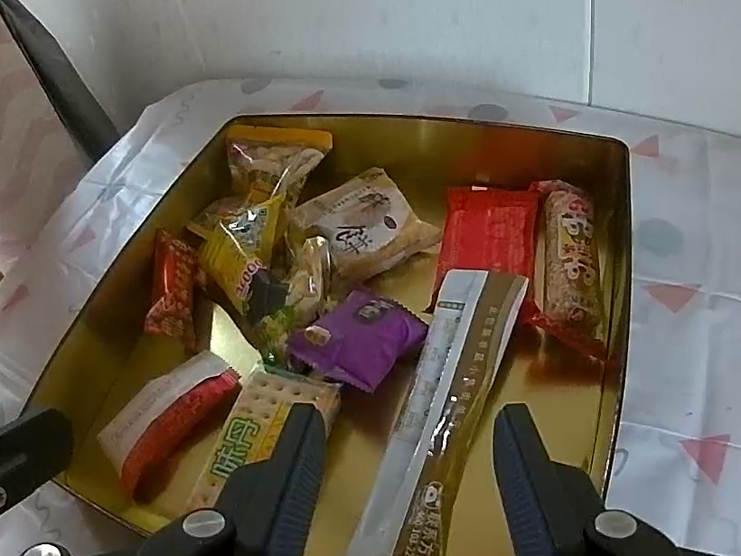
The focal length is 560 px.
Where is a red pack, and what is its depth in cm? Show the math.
Location: (493, 231)
Endpoints: (442, 239), (534, 248)
Size in pixels = sqrt((534 - 442)^2 + (248 - 239)^2) = 92 px
Actual size: about 5.4 cm
Distance = focal length * actual size / size in pixels = 560 * 5.4 / 92 = 32.9 cm
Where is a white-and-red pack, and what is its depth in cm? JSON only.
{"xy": [168, 426], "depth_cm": 26.0}
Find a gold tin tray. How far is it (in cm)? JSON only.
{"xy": [615, 344], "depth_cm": 24.3}
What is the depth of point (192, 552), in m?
0.068
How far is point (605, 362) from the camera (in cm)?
26.5
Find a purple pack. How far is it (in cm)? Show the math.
Location: (362, 335)
Endpoints: (320, 375), (396, 302)
Size in pixels = sqrt((396 - 320)^2 + (375 - 302)^2) = 105 px
Actual size: about 5.2 cm
Distance = focal length * actual size / size in pixels = 560 * 5.2 / 105 = 27.7 cm
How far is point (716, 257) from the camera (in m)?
0.308
